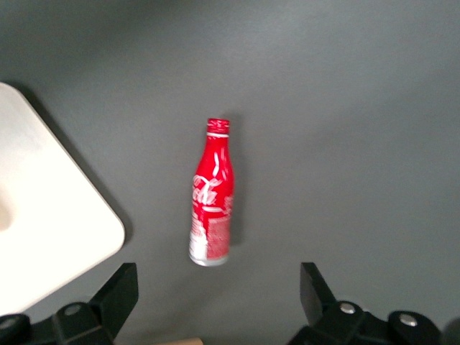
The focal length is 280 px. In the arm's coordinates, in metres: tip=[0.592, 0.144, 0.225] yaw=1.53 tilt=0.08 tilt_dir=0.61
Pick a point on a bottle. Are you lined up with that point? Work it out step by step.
Bottle: at (213, 204)
Where the gripper would land: (218, 189)
Gap right in the picture ~ -0.007 m
Gap up in the picture ~ -0.017 m
Picture right, in the arm's axes = (cos(yaw), sin(yaw)) = (cos(1.53), sin(1.53)) = (0.041, 0.999)
Picture up, in the arm's axes = (-sin(yaw), cos(yaw)) = (-0.999, 0.041)
Move = gap right * picture right + gap up * picture up = -0.007 * (0.041, 0.999) + (-0.017) * (-0.999, 0.041) = (0.017, -0.008) m
New position = tip + move = (0.592, 0.144) + (0.017, -0.008) = (0.609, 0.136) m
Distance to move = sqrt(0.017**2 + (-0.008)**2) = 0.019 m
Lined up (within 0.02 m)? 0.019 < 0.02, so yes
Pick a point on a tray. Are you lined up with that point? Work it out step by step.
Tray: at (65, 237)
Where the gripper would land: (218, 189)
Gap right in the picture ~ -0.218 m
Gap up in the picture ~ -0.076 m
Picture right, in the arm's axes = (cos(yaw), sin(yaw)) = (cos(1.53), sin(1.53)) = (0.041, 0.999)
Picture up, in the arm's axes = (-sin(yaw), cos(yaw)) = (-0.999, 0.041)
Move = gap right * picture right + gap up * picture up = -0.218 * (0.041, 0.999) + (-0.076) * (-0.999, 0.041) = (0.067, -0.221) m
New position = tip + move = (0.592, 0.144) + (0.067, -0.221) = (0.659, -0.077) m
Distance to move = sqrt(0.067**2 + (-0.221)**2) = 0.231 m
Lined up (within 0.02 m)? 0.231 >= 0.02, so no
